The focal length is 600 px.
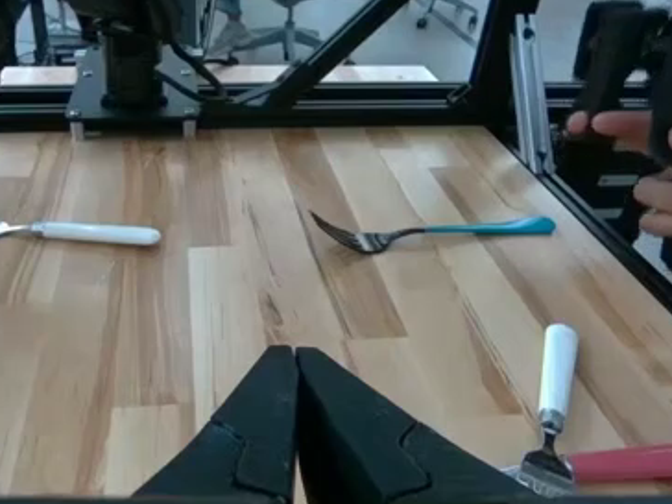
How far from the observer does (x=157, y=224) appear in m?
0.44

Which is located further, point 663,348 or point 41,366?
point 663,348

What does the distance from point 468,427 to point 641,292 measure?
0.19 metres

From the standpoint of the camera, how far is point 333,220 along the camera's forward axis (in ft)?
1.56

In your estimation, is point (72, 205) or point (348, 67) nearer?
point (72, 205)

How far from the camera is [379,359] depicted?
14.07 inches

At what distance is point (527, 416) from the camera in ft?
1.10

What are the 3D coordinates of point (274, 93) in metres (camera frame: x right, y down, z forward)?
(-0.062, -0.156, 0.591)

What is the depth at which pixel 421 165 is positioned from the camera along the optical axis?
0.57m

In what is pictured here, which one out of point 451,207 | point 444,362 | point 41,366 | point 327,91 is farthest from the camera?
point 327,91

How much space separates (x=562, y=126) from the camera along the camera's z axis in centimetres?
66.7

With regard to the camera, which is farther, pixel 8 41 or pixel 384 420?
pixel 8 41

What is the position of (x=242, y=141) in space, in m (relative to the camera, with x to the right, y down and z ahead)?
(-0.090, -0.106, 0.570)

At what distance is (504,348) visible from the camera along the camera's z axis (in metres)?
0.38

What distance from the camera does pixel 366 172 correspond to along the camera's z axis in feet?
1.78

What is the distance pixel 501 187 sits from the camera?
54.9 centimetres

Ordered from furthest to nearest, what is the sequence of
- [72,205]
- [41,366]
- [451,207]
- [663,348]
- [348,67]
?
[348,67] > [451,207] > [72,205] > [663,348] > [41,366]

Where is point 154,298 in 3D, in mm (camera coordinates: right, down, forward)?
(-118, 30, 374)

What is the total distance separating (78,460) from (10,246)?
197 millimetres

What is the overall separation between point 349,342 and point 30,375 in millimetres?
185

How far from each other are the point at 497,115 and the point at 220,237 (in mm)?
345

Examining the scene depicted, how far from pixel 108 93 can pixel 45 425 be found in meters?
0.37

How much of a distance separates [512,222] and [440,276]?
99 millimetres
